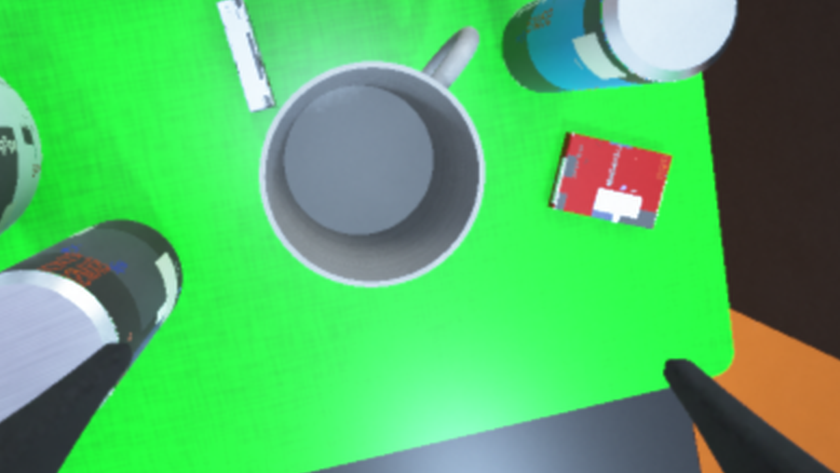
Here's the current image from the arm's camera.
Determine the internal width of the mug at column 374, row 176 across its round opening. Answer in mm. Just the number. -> 91
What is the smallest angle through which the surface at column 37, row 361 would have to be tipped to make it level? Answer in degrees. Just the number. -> 0
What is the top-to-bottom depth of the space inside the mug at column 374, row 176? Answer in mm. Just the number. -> 89
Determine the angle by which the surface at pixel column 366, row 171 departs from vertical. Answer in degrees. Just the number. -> 90
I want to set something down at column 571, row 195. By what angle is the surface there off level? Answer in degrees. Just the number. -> 1
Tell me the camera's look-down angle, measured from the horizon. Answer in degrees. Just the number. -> 75
